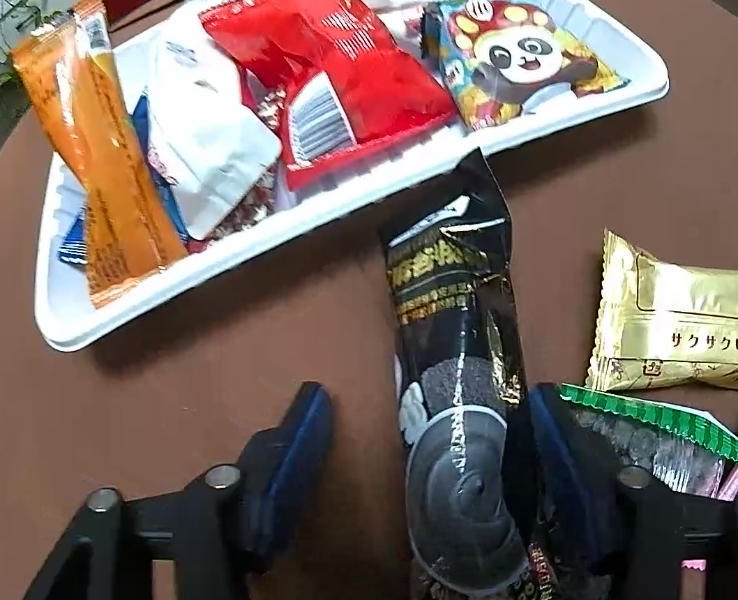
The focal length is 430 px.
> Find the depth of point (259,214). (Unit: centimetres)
About 15.0 cm.
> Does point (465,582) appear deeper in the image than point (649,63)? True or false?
False
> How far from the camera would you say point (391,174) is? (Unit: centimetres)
I'd say 13.1 cm.
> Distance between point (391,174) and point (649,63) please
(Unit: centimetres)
I'd say 13.1 cm.
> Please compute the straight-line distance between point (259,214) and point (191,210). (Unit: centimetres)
Estimated: 2.5 cm.
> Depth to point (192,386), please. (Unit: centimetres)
Approximately 15.0 cm.
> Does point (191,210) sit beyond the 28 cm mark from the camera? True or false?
False
